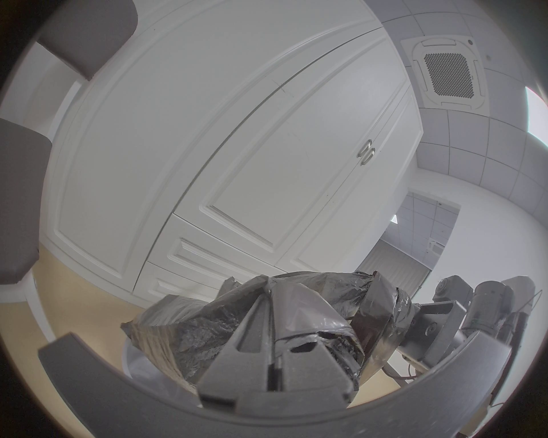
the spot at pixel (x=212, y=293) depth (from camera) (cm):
49
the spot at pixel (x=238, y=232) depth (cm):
44
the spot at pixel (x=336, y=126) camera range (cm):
43
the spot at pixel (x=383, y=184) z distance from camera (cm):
66
